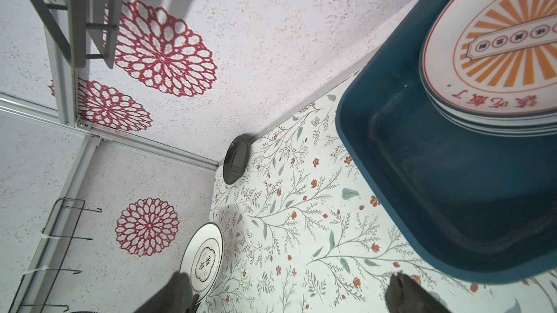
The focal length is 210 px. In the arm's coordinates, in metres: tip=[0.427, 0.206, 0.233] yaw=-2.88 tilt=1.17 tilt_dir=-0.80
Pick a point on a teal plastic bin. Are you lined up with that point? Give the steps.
Teal plastic bin: at (416, 167)
Where the gripper would land, going straight down: (442, 281)
Gap right in the image ~ 0.010 m, ignoring height (the point only appears left of the landing spot because of the viewpoint)
Gap up in the image ~ 0.121 m
Image right, in the arm's axes = (cos(yaw), sin(yaw)) = (cos(-2.88), sin(-2.88)) = (-0.966, -0.259)
Image up, in the arm's axes = (-sin(yaw), cos(yaw)) = (0.259, -0.966)
Move = gap right * image right + gap up * image up = 0.010 * (-0.966, -0.259) + 0.121 * (0.259, -0.966) = (0.022, -0.119) m
Target = tip + move = (0.427, 0.206) + (0.022, -0.119) = (0.449, 0.087) m
Distance to move = sqrt(0.022**2 + (-0.119)**2) = 0.121 m
Lined up (within 0.02 m)? 0.121 >= 0.02, so no
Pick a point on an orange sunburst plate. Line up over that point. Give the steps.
Orange sunburst plate: at (512, 52)
Where the gripper would land, going straight down: (442, 281)
Gap right in the image ~ 0.122 m
Gap up in the image ~ 0.177 m
Image right, in the arm's axes = (cos(yaw), sin(yaw)) = (cos(-2.88), sin(-2.88)) = (-0.966, -0.259)
Image up, in the arm's axes = (-sin(yaw), cos(yaw)) = (0.259, -0.966)
Move = gap right * image right + gap up * image up = 0.122 * (-0.966, -0.259) + 0.177 * (0.259, -0.966) = (-0.072, -0.203) m
Target = tip + move = (0.427, 0.206) + (-0.072, -0.203) = (0.355, 0.003) m
Distance to move = sqrt((-0.072)**2 + (-0.203)**2) = 0.215 m
Lined up to begin with (within 0.02 m)? 0.215 >= 0.02, so no
